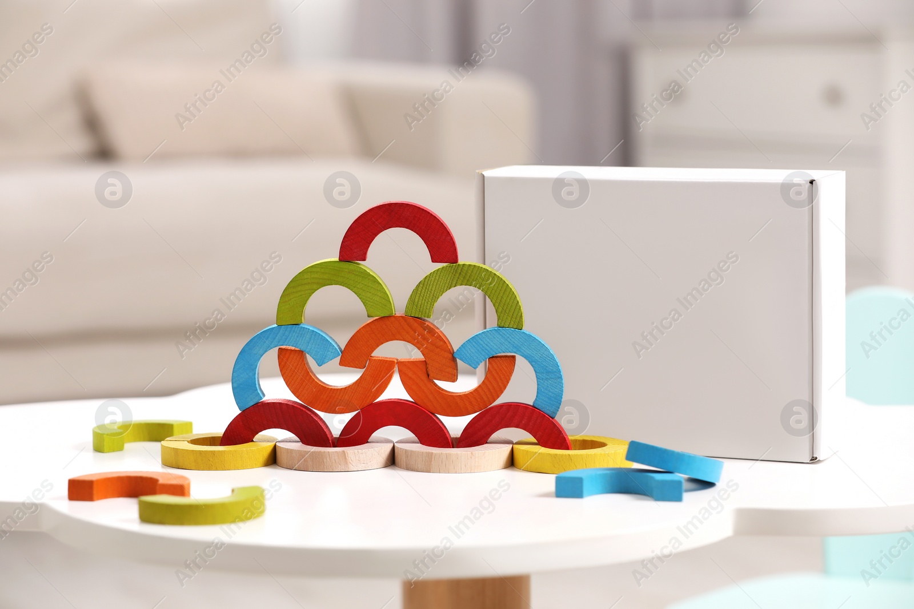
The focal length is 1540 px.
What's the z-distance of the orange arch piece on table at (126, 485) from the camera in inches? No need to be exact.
37in

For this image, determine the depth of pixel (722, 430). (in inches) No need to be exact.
41in

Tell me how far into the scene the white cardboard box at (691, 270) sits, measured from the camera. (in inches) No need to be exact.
41in

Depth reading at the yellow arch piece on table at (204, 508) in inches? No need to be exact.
34in

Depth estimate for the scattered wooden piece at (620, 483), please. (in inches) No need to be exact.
37in

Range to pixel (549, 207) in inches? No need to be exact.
42in

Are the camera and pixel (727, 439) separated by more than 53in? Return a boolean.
False

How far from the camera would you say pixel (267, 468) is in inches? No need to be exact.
39in

